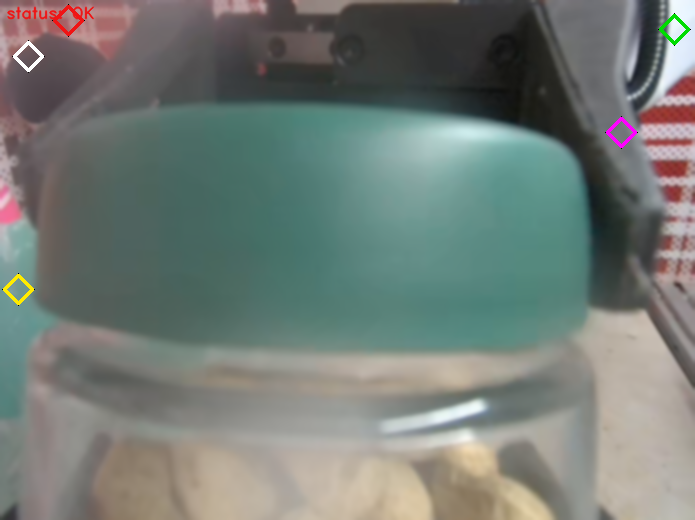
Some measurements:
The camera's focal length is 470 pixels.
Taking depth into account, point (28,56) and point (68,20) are 13.8 centimetres apart.
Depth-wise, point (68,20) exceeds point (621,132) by 48.7 centimetres.
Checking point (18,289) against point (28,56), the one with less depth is point (18,289).
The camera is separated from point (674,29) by 22.5 centimetres.
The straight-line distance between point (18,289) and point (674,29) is 39.6 centimetres.
